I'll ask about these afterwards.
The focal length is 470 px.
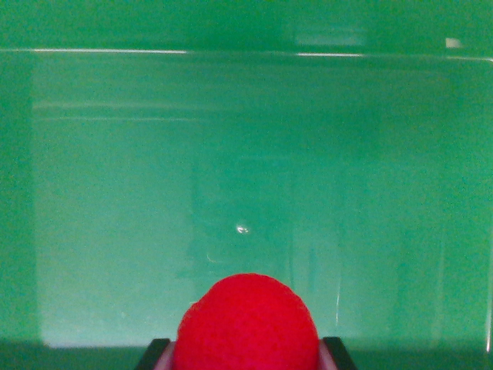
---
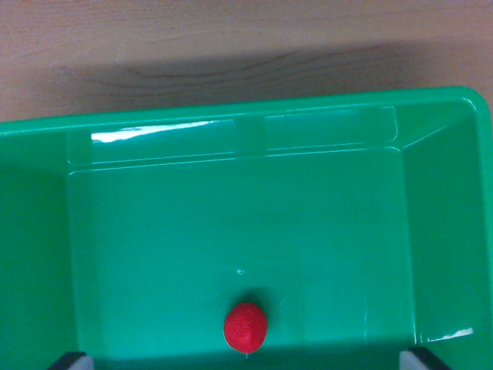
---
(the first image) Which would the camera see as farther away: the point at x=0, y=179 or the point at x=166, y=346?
point at x=0, y=179
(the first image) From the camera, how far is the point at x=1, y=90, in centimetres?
20.6
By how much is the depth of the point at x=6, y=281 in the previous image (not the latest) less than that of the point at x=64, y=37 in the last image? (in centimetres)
6.5
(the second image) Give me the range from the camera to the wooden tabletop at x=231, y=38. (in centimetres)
27.8
